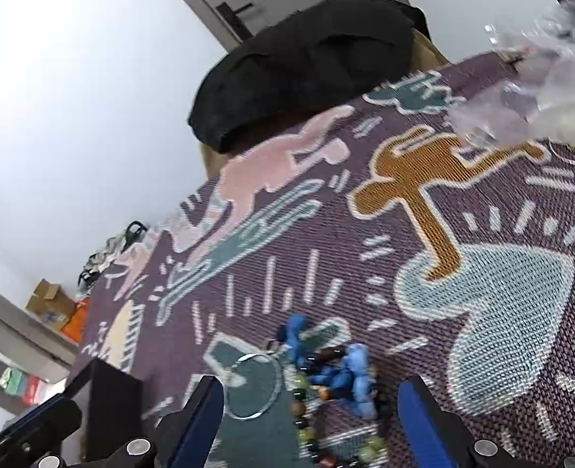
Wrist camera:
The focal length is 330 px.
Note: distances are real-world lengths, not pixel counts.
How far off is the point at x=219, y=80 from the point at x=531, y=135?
The direct distance between the point at x=531, y=135 and the point at x=219, y=80 works out to 0.592 m.

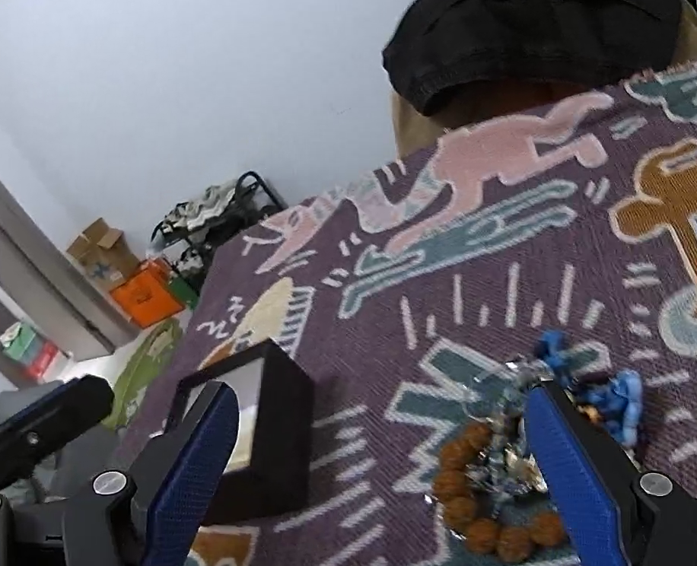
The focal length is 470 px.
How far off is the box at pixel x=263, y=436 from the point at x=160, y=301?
The direct distance between the point at x=160, y=301 and the box at pixel x=263, y=436 works out to 2.508 m.

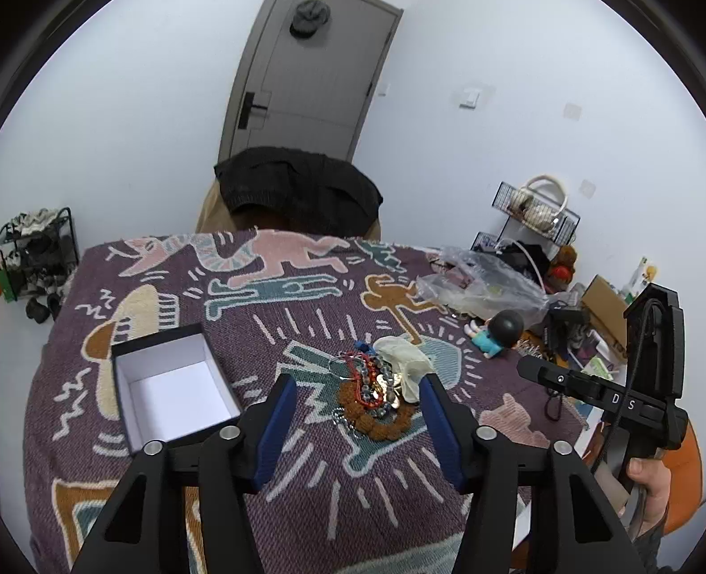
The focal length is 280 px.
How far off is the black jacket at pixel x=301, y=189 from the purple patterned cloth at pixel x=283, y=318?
The direct distance between the purple patterned cloth at pixel x=283, y=318 and the black jacket at pixel x=301, y=189 works out to 0.459 m.

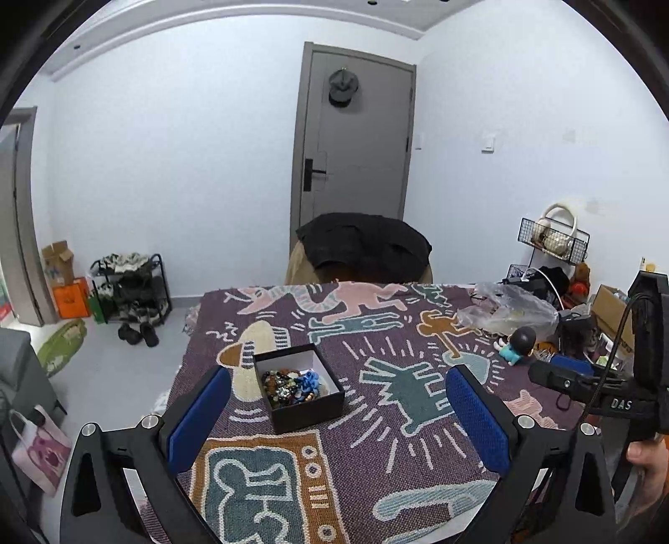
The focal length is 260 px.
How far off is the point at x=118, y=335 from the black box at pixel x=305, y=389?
The direct distance between the black box at pixel x=305, y=389 and the point at x=118, y=335 works out to 1.869 m.

